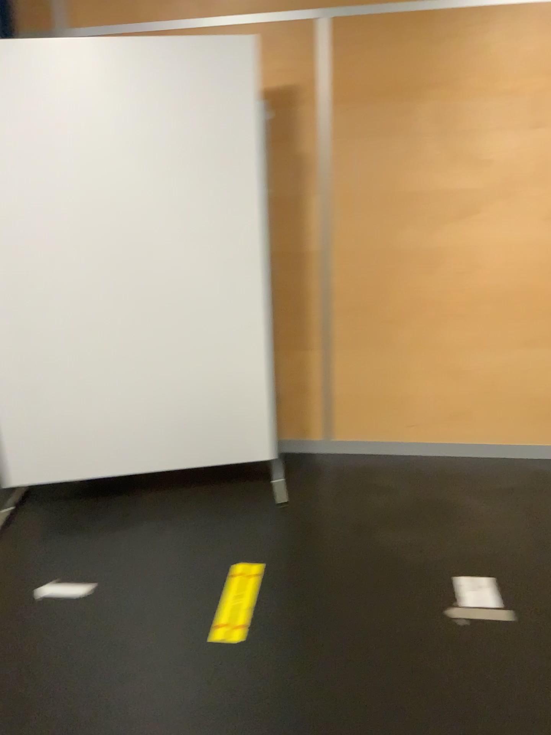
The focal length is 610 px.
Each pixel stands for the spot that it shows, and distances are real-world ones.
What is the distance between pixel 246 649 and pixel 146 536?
783mm

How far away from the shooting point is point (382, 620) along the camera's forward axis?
80.1 inches

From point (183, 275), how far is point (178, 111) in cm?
64

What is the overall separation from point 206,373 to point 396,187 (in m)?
1.21

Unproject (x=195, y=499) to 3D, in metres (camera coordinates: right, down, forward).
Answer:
(-0.37, 0.65, 2.83)

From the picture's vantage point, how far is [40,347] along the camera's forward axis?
256 cm

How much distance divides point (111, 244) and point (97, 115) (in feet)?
1.61

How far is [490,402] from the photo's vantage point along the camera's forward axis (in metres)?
3.04

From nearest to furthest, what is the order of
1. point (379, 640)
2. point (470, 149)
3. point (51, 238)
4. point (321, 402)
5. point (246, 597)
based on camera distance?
point (379, 640)
point (246, 597)
point (51, 238)
point (470, 149)
point (321, 402)

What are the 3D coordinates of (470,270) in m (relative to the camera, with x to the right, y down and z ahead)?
(0.91, -0.42, 2.85)

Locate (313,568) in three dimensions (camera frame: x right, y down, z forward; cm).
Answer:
(15, 79, 232)

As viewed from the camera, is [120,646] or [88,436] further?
[88,436]

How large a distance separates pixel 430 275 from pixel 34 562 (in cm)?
212

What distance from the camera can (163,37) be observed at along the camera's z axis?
232 cm

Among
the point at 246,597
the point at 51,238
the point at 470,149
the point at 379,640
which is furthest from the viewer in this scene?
the point at 470,149

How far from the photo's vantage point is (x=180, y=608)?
2129 mm

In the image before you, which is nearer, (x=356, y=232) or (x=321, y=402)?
(x=356, y=232)

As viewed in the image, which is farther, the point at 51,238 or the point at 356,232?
the point at 356,232

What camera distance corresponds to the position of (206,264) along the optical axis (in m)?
2.59

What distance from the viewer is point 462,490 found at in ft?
9.15

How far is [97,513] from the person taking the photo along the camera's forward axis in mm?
2740

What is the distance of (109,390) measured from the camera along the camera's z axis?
2.69m

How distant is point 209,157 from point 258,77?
0.36 meters
